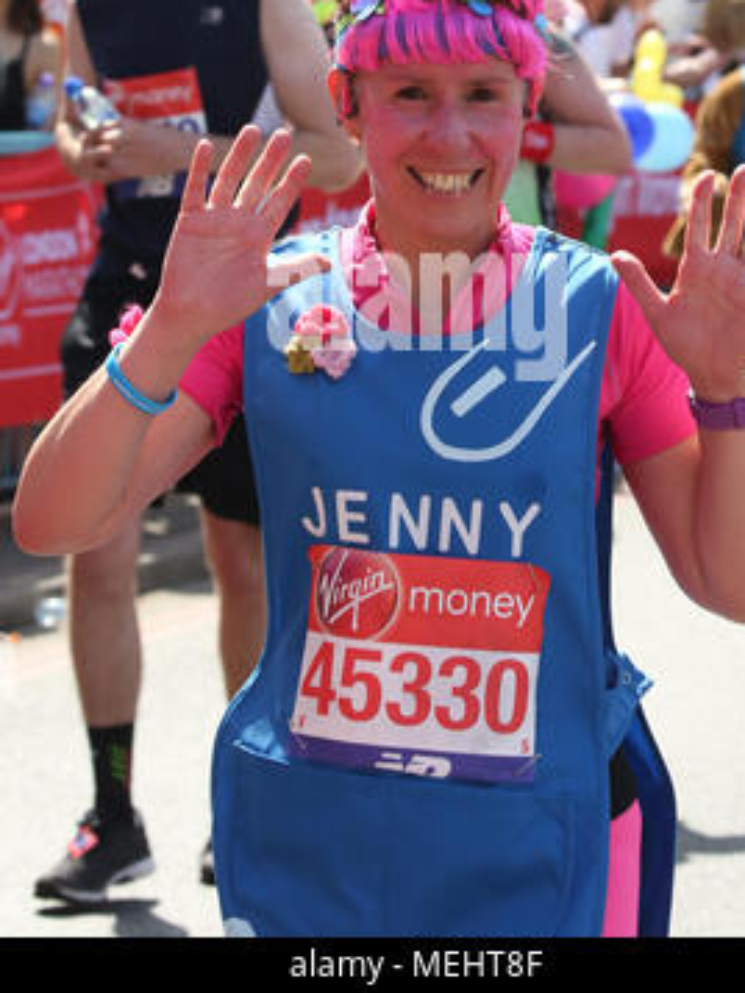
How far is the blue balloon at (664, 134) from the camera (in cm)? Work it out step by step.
Edges: (662, 103), (662, 174)
Physical span ≈ 29.9 cm
Span in pixels = 174 - 103 = 71 px
Focal length ≈ 2220 px
Depth = focal length * physical span / span in pixels = 2220 * 29.9 / 71 = 934.9 cm
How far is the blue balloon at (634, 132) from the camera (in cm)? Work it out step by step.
Edges: (613, 96), (637, 162)
Physical span ≈ 29.0 cm
Span in pixels = sqrt((637 - 613)^2 + (162 - 96)^2) = 70 px
Depth = focal length * physical span / span in pixels = 2220 * 29.0 / 70 = 919.7 cm
